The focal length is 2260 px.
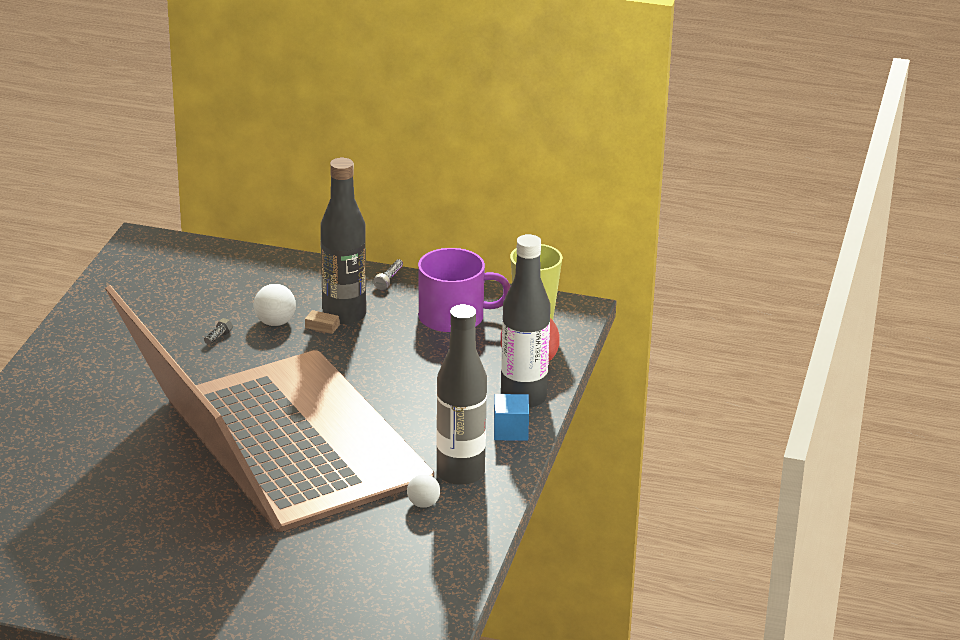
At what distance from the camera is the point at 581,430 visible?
139.27 inches

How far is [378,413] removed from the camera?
2857mm

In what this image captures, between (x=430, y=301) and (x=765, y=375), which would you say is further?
(x=765, y=375)

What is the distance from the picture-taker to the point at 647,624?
3.849m

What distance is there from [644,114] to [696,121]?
2.233m

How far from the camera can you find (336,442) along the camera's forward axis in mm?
2801

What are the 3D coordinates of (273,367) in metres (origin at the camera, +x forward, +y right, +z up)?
(2.940, -0.269, -0.062)

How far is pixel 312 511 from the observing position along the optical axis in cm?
268.2

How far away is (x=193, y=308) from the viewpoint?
3.081 metres

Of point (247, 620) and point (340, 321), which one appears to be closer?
point (247, 620)

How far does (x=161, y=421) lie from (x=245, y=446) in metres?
0.133

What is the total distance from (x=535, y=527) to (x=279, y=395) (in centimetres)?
88.5

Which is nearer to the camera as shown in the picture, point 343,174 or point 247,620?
point 247,620

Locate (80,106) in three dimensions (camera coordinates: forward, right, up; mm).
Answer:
(5435, -962, 514)

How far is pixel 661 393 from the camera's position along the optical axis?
14.572 feet

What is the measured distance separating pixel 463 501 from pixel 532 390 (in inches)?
8.72

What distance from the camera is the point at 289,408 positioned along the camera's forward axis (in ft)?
9.384

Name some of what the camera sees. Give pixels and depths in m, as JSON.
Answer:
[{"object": "bolt", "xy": [219, 330], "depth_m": 3.010}, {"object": "laptop", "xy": [287, 432], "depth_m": 2.816}]
